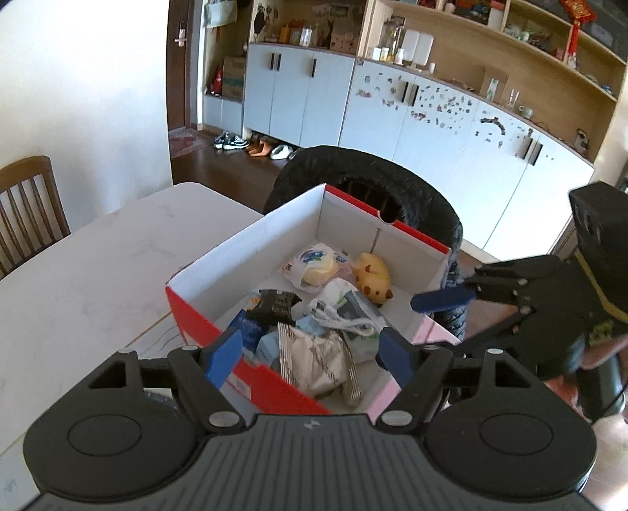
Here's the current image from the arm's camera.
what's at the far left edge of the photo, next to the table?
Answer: a wooden chair
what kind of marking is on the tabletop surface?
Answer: It has faint grey marble-like veining.
Say the depth of the white tabletop at (98, 275). Report lengths in feet.
Answer: 1.2
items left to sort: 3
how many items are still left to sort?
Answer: There are 3 items left to sort.
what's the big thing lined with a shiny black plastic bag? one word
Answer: bin
